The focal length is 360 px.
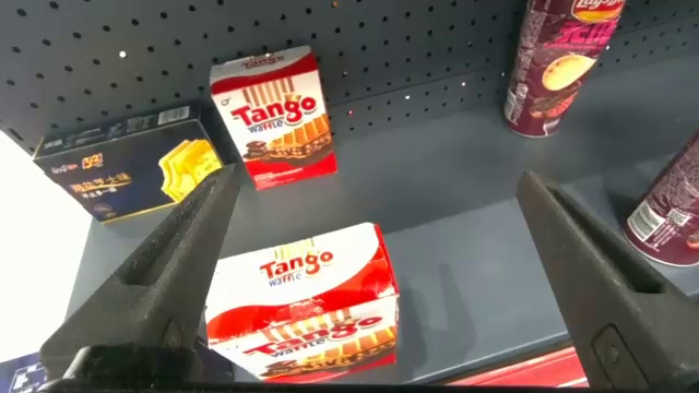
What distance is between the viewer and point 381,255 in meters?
0.189

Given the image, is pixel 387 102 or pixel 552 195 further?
pixel 387 102

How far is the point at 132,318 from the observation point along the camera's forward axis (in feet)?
0.218

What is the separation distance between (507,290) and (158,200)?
384 mm

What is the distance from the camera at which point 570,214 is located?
98 millimetres

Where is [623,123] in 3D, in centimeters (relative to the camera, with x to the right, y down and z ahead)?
(33.9, -9.5, 43.8)

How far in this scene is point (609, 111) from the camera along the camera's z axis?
0.453m

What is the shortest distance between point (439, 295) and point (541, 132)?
0.242 m

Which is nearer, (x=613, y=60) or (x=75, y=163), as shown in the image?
(x=75, y=163)

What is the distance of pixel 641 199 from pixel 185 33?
0.440m

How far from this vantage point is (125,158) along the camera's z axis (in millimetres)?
361

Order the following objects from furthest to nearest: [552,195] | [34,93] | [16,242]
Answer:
[16,242] > [34,93] > [552,195]

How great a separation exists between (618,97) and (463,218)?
30.5cm

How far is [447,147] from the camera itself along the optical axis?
436 mm

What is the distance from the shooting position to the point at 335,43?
1.207 feet

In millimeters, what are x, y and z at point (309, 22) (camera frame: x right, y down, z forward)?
(-38, -174, 346)

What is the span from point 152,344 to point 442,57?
1.372ft

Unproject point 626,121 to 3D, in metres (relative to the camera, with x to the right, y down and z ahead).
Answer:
(0.345, -0.098, 0.440)

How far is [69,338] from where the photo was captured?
0.204ft

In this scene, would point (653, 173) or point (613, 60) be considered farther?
point (613, 60)

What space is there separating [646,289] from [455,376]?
0.235 m

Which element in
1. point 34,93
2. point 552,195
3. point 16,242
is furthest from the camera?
point 16,242

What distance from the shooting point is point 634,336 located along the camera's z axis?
6.9 centimetres
